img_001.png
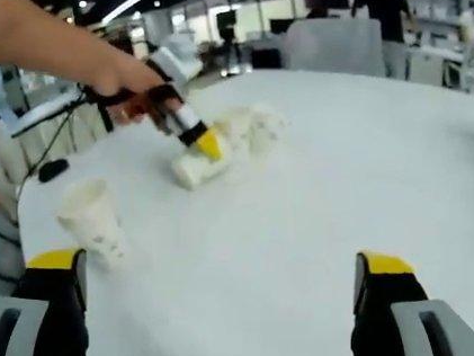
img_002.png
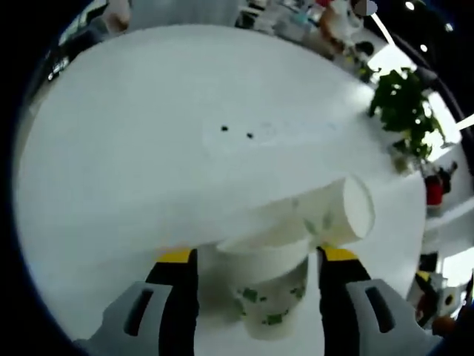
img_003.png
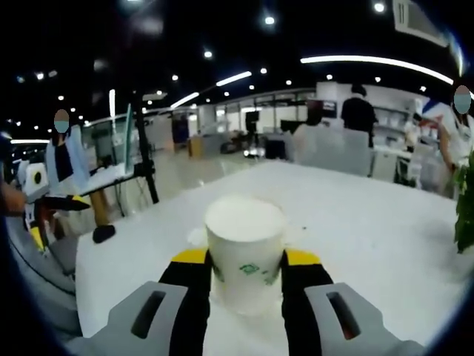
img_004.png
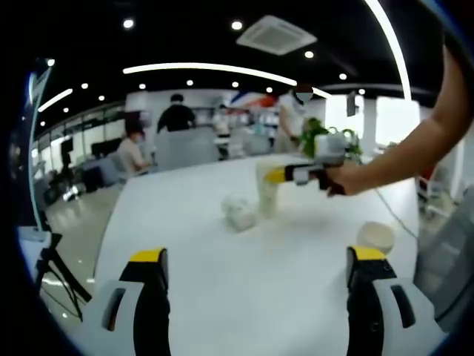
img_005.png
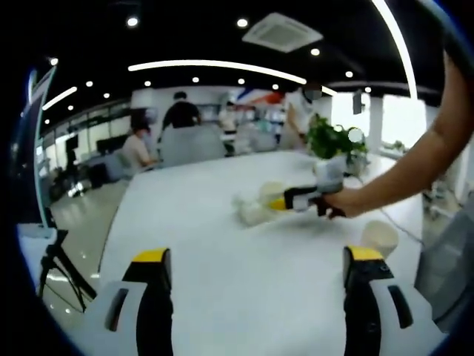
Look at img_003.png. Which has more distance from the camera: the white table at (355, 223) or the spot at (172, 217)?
Seen from the camera, of the spot at (172, 217) and the white table at (355, 223) the further one is the spot at (172, 217).
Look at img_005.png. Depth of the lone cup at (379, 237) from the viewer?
Relative to the camera, the lone cup at (379, 237) sits at a depth of 186 mm.
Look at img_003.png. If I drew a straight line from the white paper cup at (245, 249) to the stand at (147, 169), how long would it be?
The distance of the white paper cup at (245, 249) from the stand at (147, 169) is about 696 mm.
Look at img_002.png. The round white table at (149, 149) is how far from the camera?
The range from the camera to the round white table at (149, 149) is 146 mm.
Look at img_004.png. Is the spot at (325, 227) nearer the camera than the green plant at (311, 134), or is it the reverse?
Comparing how far the spot at (325, 227) and the green plant at (311, 134) are from the camera, the nearer is the spot at (325, 227).
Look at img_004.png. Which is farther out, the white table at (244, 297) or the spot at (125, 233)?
Comparing the white table at (244, 297) with the spot at (125, 233), the object at greater depth is the spot at (125, 233).
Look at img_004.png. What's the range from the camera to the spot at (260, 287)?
Looking through the camera, the spot at (260, 287) is about 224 mm away.
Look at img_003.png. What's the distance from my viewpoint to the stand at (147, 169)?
In camera coordinates, the stand at (147, 169) has a depth of 612 mm.
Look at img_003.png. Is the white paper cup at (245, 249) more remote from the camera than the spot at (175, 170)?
Nope.
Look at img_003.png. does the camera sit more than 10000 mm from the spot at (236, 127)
Nope.
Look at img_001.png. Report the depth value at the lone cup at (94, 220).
The z-distance from the camera to the lone cup at (94, 220) is 208 mm.
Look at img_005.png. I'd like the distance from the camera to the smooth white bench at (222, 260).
The z-distance from the camera to the smooth white bench at (222, 260) is 281 mm.
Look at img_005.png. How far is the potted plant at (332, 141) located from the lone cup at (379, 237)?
Going straight from the potted plant at (332, 141) to the lone cup at (379, 237) covers 649 mm.
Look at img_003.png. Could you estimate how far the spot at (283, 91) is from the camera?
The spot at (283, 91) has a depth from the camera of 4875 mm.
